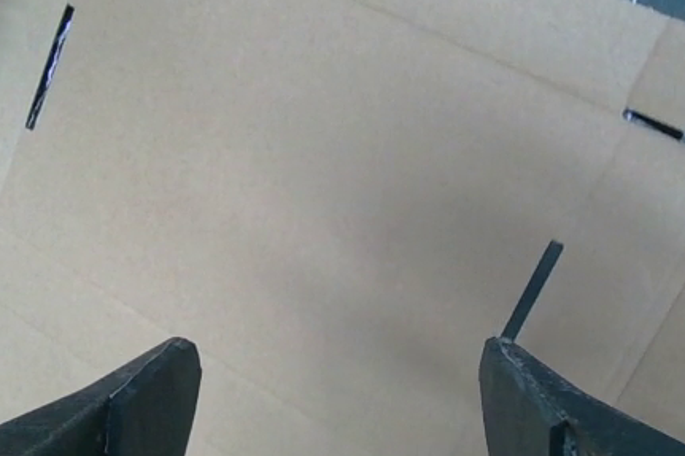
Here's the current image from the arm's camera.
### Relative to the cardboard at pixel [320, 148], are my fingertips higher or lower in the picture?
Lower

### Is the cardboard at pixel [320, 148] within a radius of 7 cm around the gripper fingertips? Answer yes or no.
No

